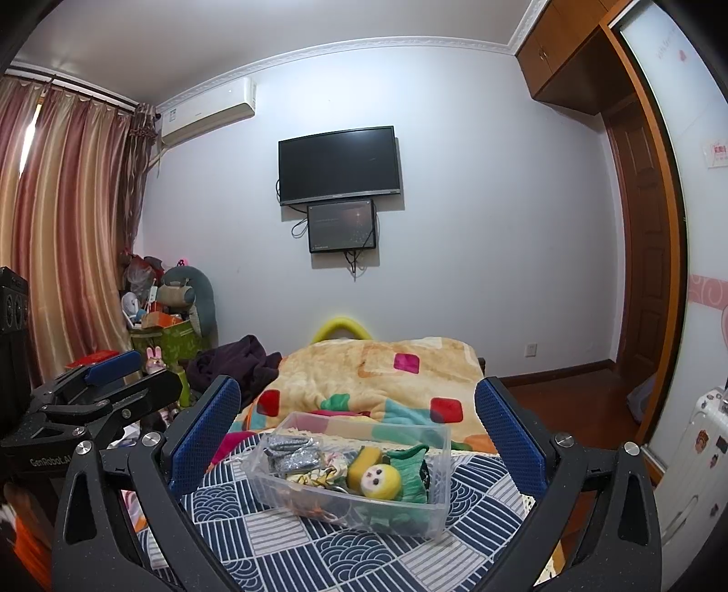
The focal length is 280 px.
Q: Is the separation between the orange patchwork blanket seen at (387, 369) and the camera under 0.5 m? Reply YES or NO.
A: NO
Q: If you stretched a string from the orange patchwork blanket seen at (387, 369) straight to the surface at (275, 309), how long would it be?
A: 1.12 m
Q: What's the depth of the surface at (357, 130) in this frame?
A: 1.46 m
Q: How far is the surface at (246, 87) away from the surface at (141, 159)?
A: 1.04 m
